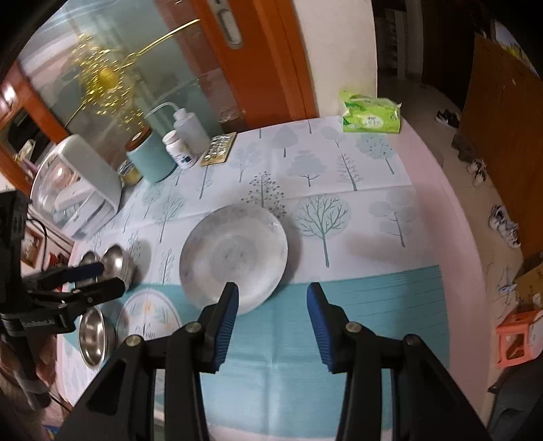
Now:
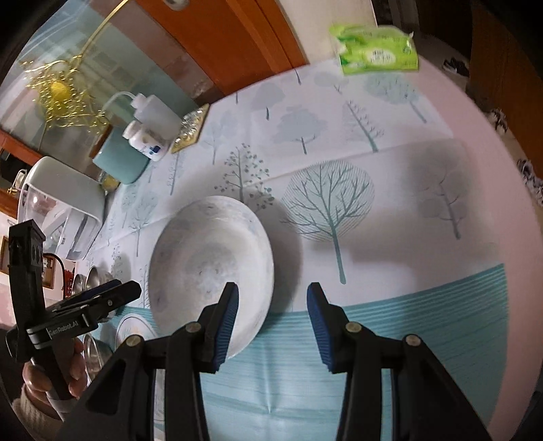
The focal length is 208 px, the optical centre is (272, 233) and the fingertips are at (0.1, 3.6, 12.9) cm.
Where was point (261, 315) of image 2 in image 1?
[271, 286]
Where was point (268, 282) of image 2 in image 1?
[281, 264]
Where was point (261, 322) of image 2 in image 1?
[271, 291]
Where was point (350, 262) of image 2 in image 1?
[333, 255]
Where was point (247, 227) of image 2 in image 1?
[269, 227]
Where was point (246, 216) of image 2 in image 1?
[269, 220]
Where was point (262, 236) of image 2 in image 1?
[280, 234]
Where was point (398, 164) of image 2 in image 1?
[369, 199]
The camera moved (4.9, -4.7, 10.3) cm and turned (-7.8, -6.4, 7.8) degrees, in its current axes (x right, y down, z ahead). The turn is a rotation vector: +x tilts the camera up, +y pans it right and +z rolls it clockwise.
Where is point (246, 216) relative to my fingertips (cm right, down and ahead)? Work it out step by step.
Same point in image 1: (269, 220)
Lens distortion: small
Corrected for the turn = (269, 220) rotated by (7.8, 6.4, -7.8) degrees = (289, 190)
Shift in x = 289 - 246 = 43 px
Pixels from centre = 289 - 272 = 17 px
Depth = (focal length * move right - pixels from centre * move ahead) / shift = (208 * 4.9 - 17 * 10.3) / 43 = (1019.2 - 175.1) / 43 = 844.1 / 43 = 19.6 cm
Right of the camera = (x - centre x) * depth / focal length = (246 - 272) * 19.6 / 208 = -2.5 cm
Down from the camera = (y - centre y) * depth / focal length = (216 - 233) * 19.6 / 208 = -1.6 cm
Offset = (right, down, depth) - fingertips = (-2.5, -1.6, 19.6) - (0.1, 3.6, 12.9) = (-2.6, -5.2, 6.7) cm
Between the fingers? no
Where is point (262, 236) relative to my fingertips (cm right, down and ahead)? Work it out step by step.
Same point in image 1: (280, 234)
Lens distortion: small
Corrected for the turn = (280, 234) rotated by (7.8, 6.4, -7.8) degrees = (302, 203)
Shift in x = 302 - 262 = 40 px
Pixels from centre = 302 - 272 = 30 px
Depth = (focal length * move right - pixels from centre * move ahead) / shift = (208 * 4.9 - 30 * 10.3) / 40 = (1019.2 - 309) / 40 = 710.2 / 40 = 17.8 cm
Right of the camera = (x - centre x) * depth / focal length = (262 - 272) * 17.8 / 208 = -0.9 cm
Down from the camera = (y - centre y) * depth / focal length = (236 - 233) * 17.8 / 208 = 0.3 cm
Offset = (right, down, depth) - fingertips = (-0.9, 0.3, 17.8) - (0.1, 3.6, 12.9) = (-1.0, -3.3, 4.9) cm
Between the fingers? no
